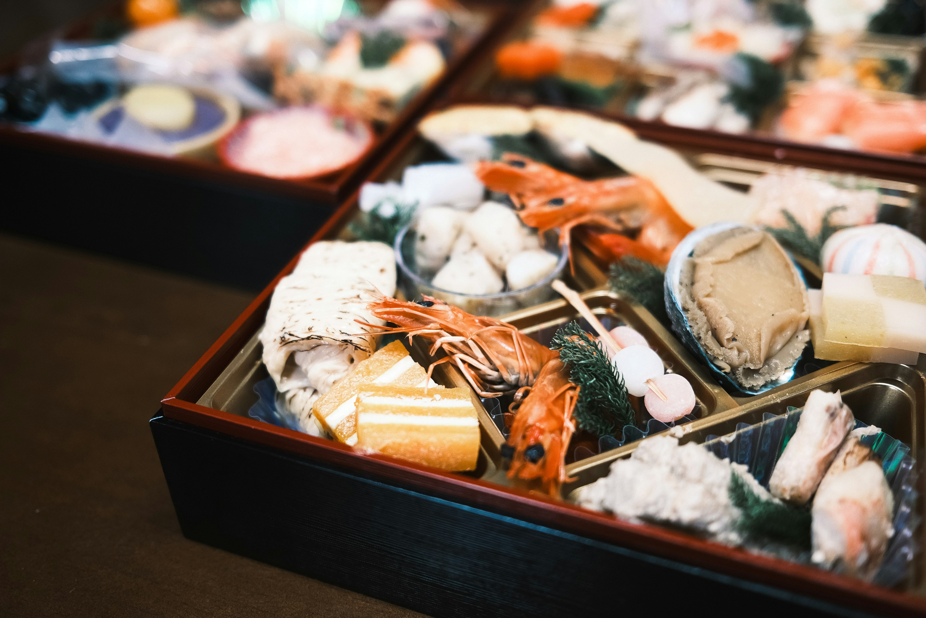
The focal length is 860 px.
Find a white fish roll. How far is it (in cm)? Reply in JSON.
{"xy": [325, 315], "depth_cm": 26.8}
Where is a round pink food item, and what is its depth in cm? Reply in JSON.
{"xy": [295, 143], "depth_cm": 39.4}
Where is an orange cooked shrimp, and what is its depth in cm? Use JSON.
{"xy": [586, 203], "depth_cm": 31.7}
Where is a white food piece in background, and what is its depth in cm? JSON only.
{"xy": [657, 169], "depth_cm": 33.8}
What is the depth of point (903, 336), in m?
0.26
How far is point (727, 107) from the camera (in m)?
0.41
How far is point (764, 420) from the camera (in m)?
0.26
